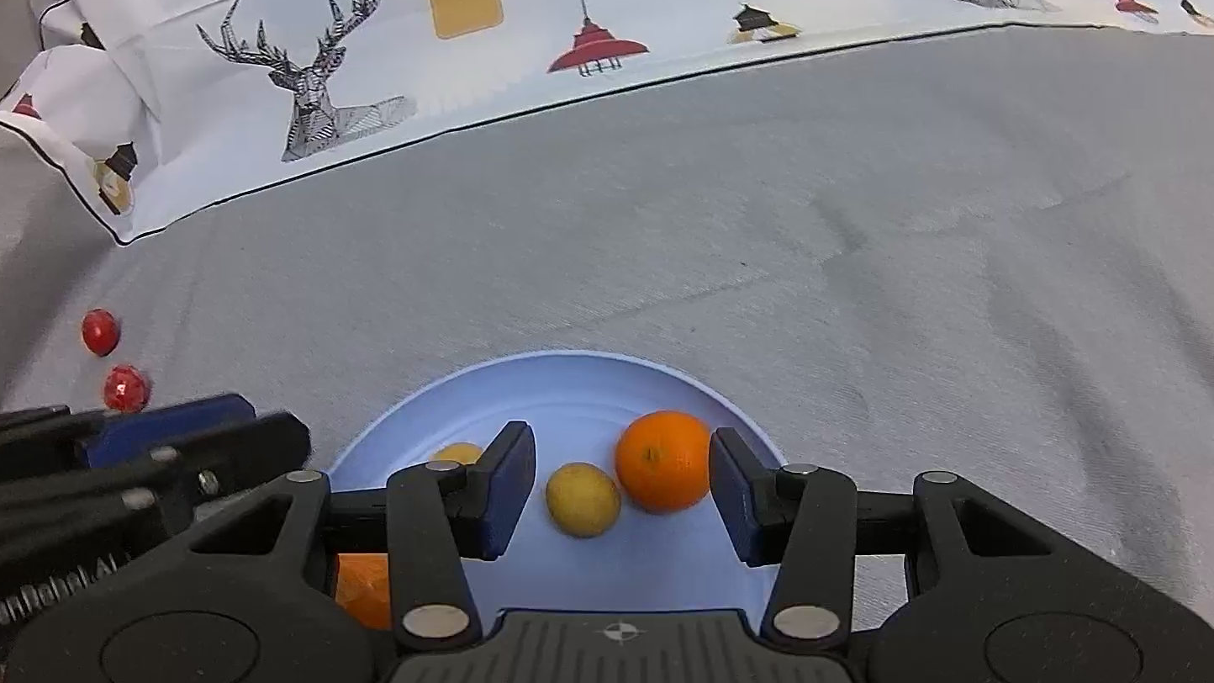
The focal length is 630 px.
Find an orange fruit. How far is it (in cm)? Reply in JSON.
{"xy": [663, 447], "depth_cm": 21.9}
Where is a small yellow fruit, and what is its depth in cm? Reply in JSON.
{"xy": [579, 492], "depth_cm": 21.9}
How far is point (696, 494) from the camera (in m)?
0.219
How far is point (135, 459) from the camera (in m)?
0.109
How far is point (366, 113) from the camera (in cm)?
48.5
